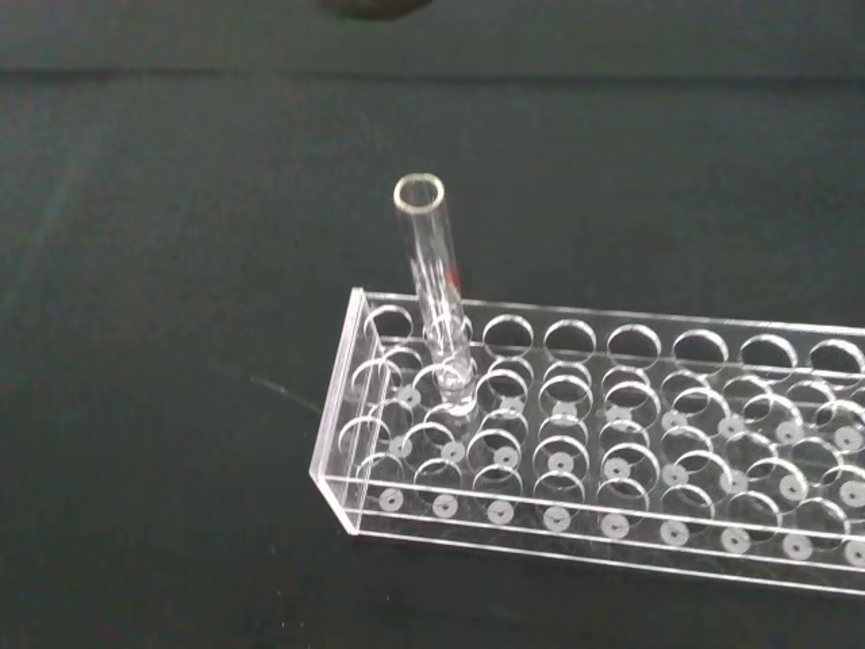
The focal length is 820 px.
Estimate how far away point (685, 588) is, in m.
0.335
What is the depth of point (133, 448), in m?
0.394
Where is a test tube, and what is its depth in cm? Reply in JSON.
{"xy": [419, 192], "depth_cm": 26.5}
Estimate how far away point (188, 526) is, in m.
0.371
